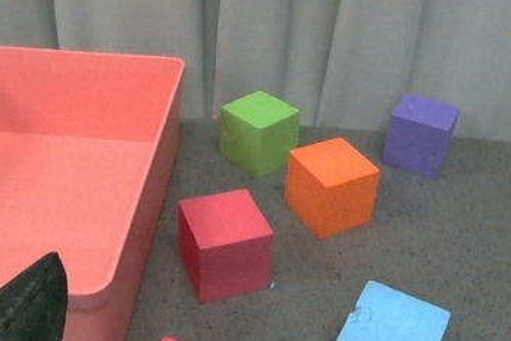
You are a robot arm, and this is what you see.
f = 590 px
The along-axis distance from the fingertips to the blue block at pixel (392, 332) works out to 19.1 centimeters.
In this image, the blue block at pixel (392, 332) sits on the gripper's right.
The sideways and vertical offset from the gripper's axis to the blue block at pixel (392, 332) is 7.9 centimeters right and 20.9 centimeters down.
